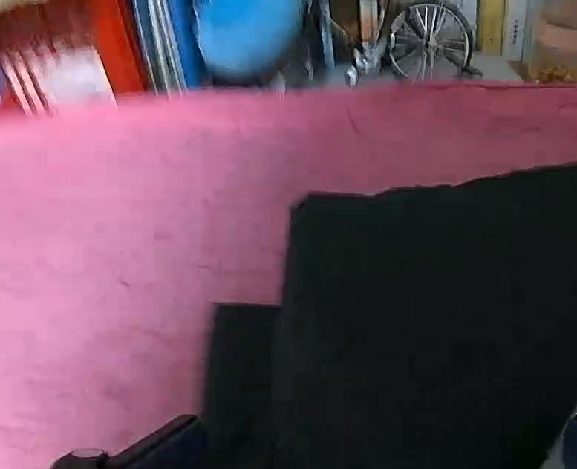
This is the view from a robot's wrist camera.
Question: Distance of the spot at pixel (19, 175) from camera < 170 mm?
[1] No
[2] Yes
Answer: 1

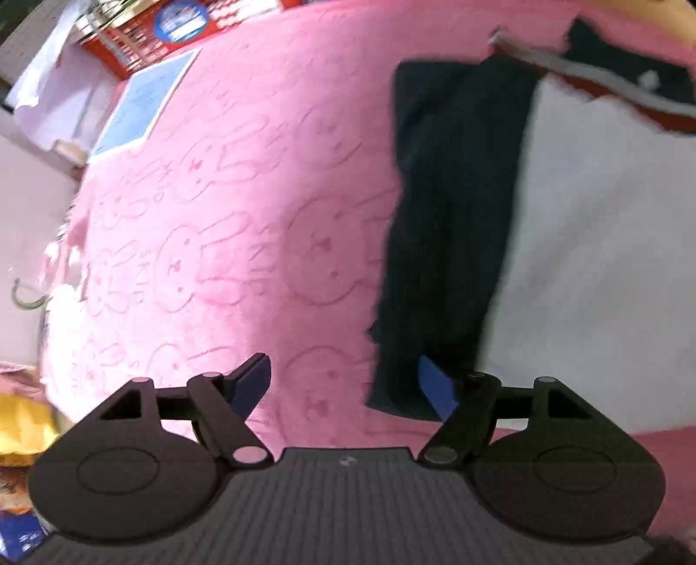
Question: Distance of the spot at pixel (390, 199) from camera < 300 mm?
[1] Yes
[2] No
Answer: 1

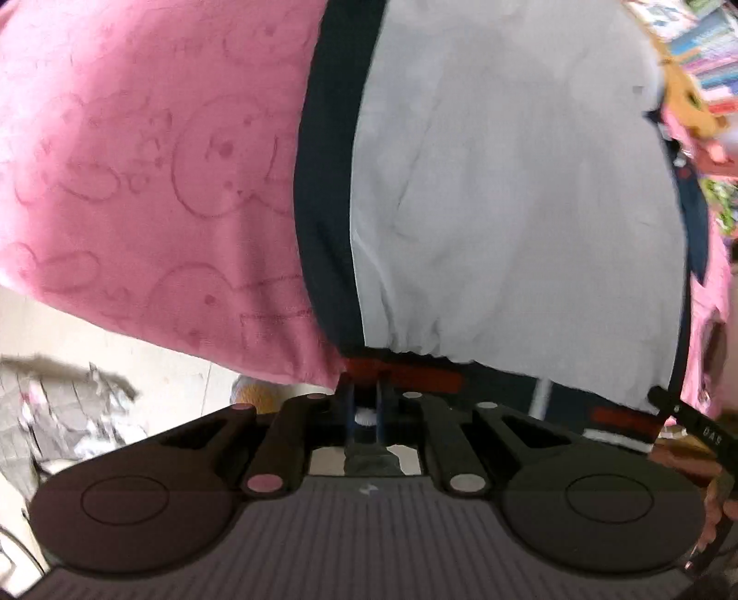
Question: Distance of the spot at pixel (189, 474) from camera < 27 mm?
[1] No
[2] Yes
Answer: 1

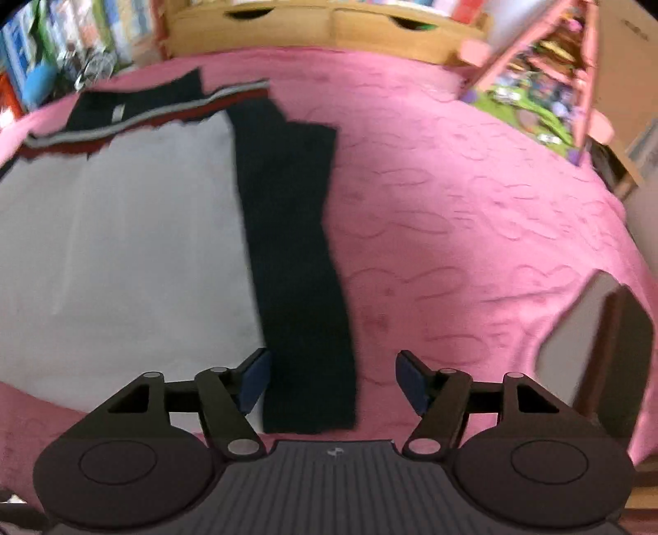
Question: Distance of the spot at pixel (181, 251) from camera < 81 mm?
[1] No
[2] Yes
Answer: 1

